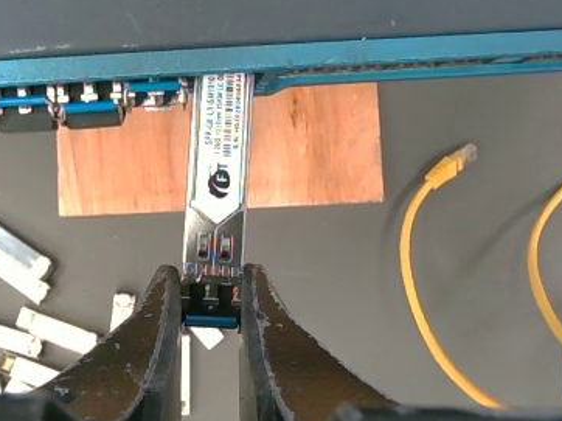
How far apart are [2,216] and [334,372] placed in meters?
0.37

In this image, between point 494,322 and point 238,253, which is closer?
point 238,253

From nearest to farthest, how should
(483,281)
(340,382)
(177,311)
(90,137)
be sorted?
(340,382)
(177,311)
(90,137)
(483,281)

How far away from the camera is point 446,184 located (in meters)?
0.44

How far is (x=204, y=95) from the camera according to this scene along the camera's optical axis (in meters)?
0.13

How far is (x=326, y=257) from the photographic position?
0.43 metres

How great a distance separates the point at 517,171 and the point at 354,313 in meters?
0.15

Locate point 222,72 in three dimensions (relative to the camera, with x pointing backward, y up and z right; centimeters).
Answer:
(-12.7, 2.9, -1.2)

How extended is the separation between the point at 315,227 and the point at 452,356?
0.13m

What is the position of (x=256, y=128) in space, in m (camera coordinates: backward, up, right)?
(-0.417, 0.057, -0.017)

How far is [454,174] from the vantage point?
1.420ft

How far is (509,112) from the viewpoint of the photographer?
44.8cm

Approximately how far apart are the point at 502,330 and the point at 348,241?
0.415ft

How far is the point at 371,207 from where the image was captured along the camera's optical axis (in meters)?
0.43

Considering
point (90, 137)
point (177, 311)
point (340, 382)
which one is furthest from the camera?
point (90, 137)

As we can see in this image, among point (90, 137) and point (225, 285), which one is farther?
point (90, 137)

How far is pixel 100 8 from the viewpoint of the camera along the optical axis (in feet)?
0.39

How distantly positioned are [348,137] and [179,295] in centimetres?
31.7

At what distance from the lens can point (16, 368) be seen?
397mm

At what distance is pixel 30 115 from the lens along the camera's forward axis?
12.8cm

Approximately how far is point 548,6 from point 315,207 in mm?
299

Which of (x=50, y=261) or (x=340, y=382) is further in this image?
(x=50, y=261)

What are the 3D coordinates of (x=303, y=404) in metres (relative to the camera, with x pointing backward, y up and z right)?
(-0.075, -0.023, 0.003)
